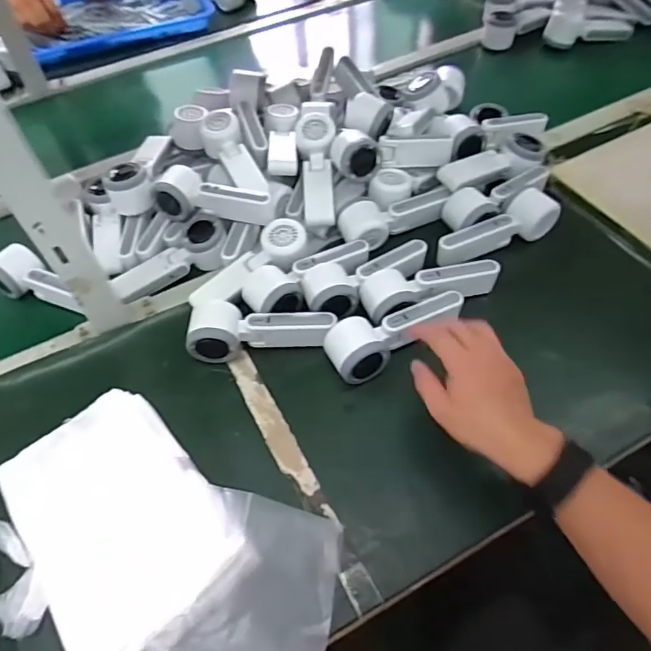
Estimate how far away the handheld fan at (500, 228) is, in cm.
64.6
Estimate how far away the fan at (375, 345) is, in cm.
56.6
